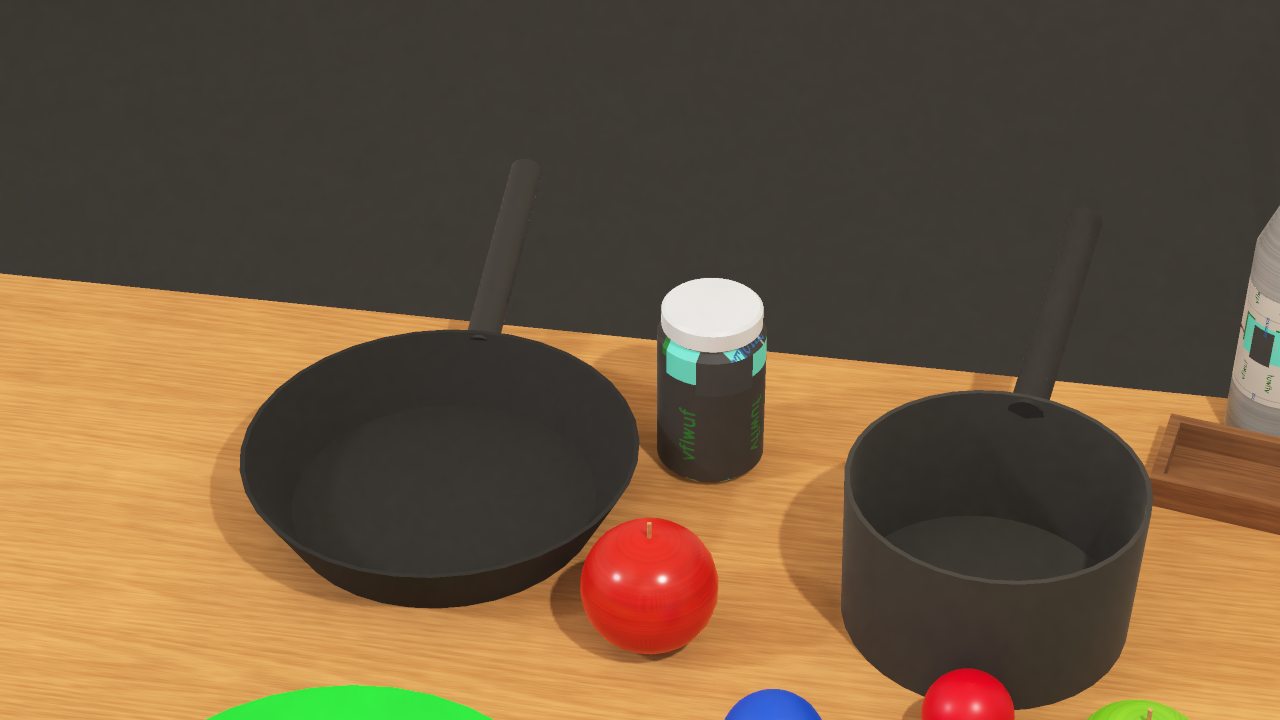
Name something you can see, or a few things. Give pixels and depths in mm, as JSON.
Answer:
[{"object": "pot", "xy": [998, 521], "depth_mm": 1399}, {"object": "pan", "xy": [444, 451], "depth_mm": 1456}]

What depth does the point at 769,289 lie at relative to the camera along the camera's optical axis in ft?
9.974

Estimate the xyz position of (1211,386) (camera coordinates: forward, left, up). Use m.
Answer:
(2.865, -0.706, -0.033)

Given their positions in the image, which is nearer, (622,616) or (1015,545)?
(622,616)

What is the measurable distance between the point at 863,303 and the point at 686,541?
1753mm

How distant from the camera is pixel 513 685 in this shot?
129.4 centimetres

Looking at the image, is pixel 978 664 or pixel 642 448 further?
pixel 642 448

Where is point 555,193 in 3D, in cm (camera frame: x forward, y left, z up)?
(323.3, 11.8, 23.2)

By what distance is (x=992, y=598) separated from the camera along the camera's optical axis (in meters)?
1.225

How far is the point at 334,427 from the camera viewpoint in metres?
1.467

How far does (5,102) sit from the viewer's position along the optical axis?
11.300ft

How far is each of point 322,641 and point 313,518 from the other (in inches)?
4.14

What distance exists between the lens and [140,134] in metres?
3.368

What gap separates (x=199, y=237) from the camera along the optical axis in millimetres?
3147

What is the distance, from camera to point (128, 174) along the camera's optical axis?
10.756 ft

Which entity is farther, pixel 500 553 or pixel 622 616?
pixel 500 553

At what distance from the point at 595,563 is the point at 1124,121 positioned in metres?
2.269

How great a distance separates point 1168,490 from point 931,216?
1.798 meters
